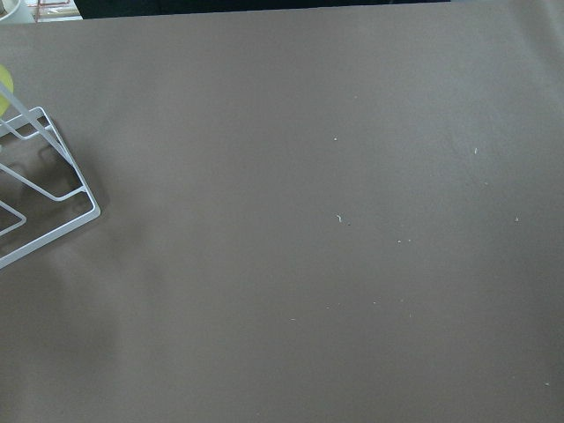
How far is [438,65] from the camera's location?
46.3 cm

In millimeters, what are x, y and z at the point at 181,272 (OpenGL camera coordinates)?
(-91, -53, -369)

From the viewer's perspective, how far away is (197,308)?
1.180 feet

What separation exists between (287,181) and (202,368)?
0.188m

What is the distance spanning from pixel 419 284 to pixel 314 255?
0.100 metres

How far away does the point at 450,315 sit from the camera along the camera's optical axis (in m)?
0.368

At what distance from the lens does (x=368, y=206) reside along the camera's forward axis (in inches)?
15.77

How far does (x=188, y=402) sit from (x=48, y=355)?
0.404 ft

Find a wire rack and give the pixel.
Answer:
(44, 193)

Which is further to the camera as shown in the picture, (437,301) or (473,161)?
(473,161)

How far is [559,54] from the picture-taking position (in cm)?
47.8

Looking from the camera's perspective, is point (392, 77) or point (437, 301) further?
point (392, 77)

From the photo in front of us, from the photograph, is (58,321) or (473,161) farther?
(473,161)

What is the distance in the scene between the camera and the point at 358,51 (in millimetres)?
465

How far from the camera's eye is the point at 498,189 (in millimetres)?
413

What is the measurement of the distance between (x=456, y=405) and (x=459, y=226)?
160mm

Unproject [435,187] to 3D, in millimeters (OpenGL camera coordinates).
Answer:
(154, 27, -411)

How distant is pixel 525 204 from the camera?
0.409m
